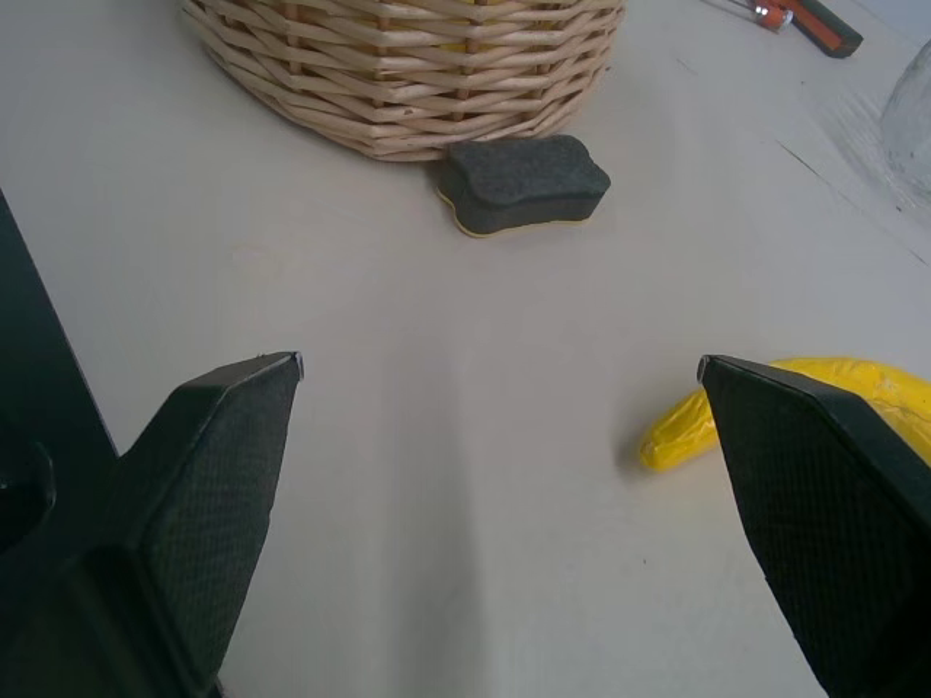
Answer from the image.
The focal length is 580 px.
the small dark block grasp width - 0.036 m.
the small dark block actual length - 0.070 m.
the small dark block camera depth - 0.219 m.
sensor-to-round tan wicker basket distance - 0.202 m.
